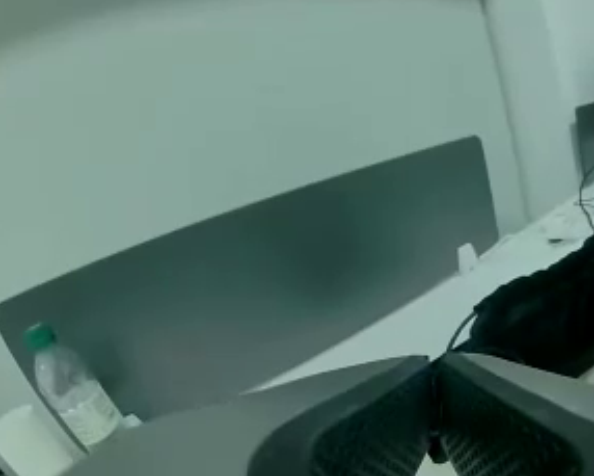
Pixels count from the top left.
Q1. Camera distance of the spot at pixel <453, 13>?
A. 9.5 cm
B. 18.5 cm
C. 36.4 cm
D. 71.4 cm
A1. D

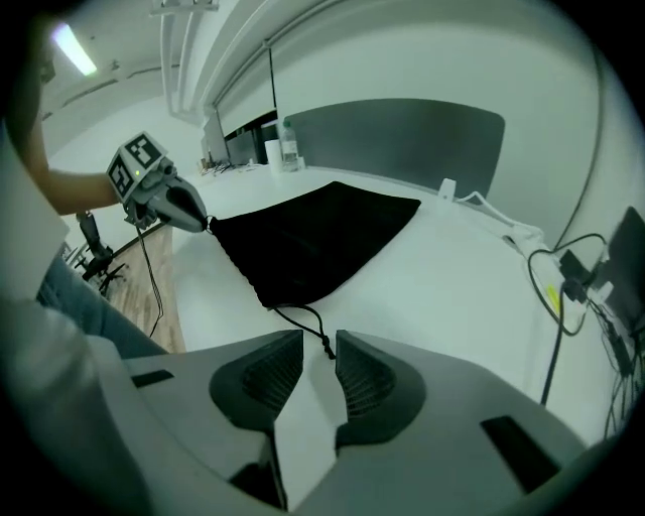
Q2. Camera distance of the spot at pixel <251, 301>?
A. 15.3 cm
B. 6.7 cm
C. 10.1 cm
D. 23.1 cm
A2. A

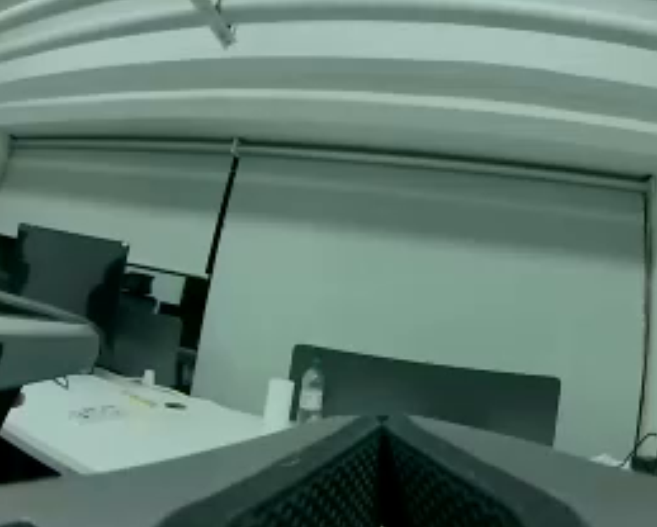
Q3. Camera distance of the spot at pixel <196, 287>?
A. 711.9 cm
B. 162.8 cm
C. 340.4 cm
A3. B

